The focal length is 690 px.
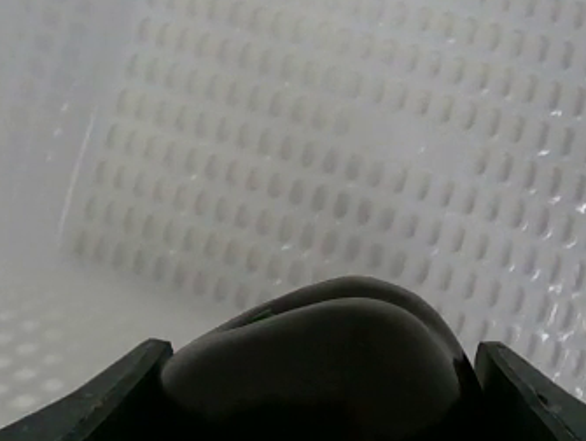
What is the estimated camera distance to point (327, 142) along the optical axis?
28.0cm

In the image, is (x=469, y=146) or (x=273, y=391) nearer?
(x=273, y=391)

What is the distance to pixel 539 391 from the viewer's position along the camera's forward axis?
109mm

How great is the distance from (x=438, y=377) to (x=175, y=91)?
210 millimetres

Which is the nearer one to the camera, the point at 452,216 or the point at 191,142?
the point at 452,216

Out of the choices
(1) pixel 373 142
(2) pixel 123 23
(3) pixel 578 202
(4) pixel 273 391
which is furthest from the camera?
(2) pixel 123 23

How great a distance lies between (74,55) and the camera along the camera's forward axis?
0.290 meters

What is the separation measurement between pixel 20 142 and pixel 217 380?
0.641 ft

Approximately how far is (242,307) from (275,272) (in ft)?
0.067

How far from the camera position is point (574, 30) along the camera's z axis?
0.259 metres

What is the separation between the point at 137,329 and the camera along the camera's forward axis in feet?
0.977

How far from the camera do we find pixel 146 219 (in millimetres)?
298

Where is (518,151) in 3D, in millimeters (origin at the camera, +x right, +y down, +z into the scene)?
(87, -27, 261)

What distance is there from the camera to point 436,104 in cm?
27.0

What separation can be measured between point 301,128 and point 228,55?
0.148ft

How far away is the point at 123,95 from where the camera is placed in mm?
303

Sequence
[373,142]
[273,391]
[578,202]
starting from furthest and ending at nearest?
[373,142] > [578,202] > [273,391]

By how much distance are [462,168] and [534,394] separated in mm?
168

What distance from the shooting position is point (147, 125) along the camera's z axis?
0.299 metres

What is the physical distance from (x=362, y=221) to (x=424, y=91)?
5.7 cm

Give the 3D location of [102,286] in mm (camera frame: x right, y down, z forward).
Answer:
(-82, 29, 303)

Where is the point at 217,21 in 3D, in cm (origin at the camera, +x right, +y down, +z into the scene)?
(-3.1, -8.3, 29.5)

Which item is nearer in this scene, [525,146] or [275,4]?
[525,146]
